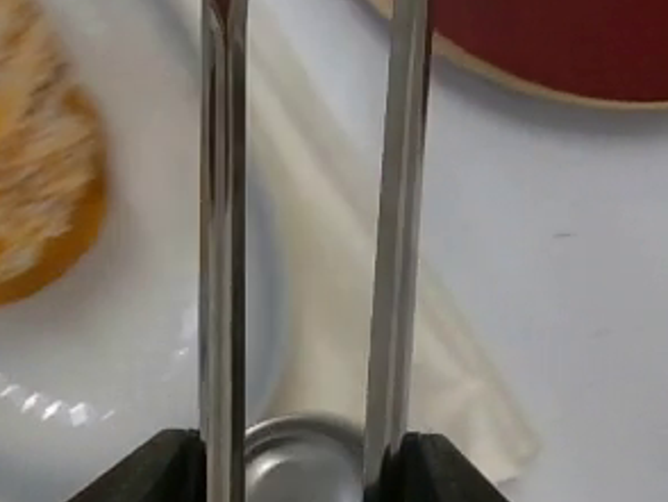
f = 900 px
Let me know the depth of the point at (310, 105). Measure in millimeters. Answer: 395
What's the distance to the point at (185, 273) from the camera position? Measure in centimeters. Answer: 37.6
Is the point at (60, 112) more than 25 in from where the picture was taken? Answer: No
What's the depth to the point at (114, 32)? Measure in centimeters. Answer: 38.2
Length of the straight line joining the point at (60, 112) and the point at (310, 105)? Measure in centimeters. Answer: 11.8
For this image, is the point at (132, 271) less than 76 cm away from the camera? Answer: Yes
